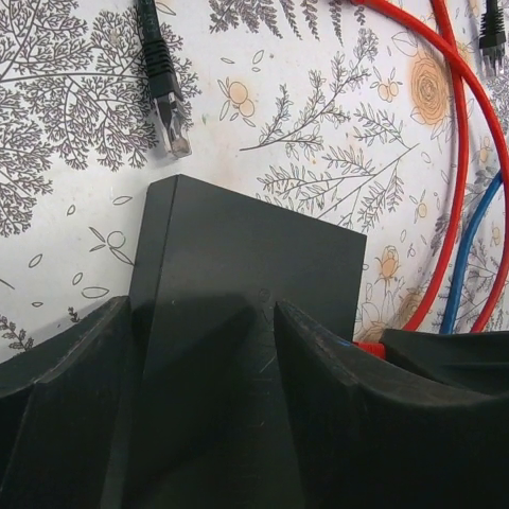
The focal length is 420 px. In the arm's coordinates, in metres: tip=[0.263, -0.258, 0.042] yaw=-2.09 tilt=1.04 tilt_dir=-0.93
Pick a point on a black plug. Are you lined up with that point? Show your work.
Black plug: at (493, 36)
Spot straight below the gripper: (202, 308)
Error right in the image ≈ 0.233 m
Error up in the image ≈ 0.173 m
Image right, in the arm's axes = (cos(yaw), sin(yaw)) = (cos(-2.09), sin(-2.09)) = (-0.496, -0.868)
Image up, in the arm's axes = (-sin(yaw), cos(yaw)) = (0.868, -0.496)
Move = error right · image right + error up · image up = 0.233 · (-0.496, -0.868) + 0.173 · (0.868, -0.496) = (0.035, -0.288) m
Goal = tip + move = (0.263, -0.258) + (0.035, -0.288) = (0.298, -0.546) m
Length of the move = √(0.035² + (-0.288)²) = 0.290 m
Lined up (within 0.02 m)? 0.290 ≥ 0.02, so no
